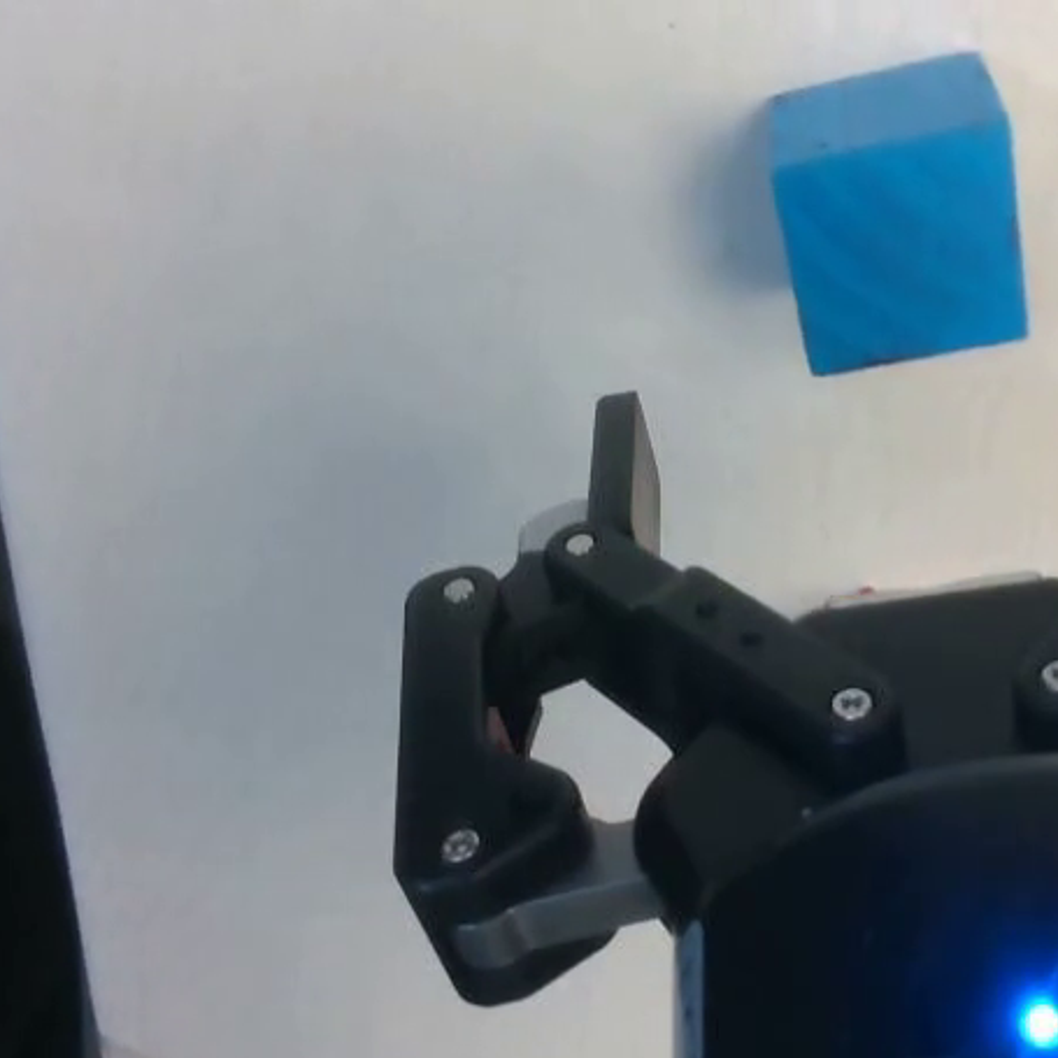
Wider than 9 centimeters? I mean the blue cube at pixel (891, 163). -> no
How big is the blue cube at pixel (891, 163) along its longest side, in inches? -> about 2.6 inches
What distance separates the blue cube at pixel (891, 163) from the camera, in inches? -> about 11.3 inches
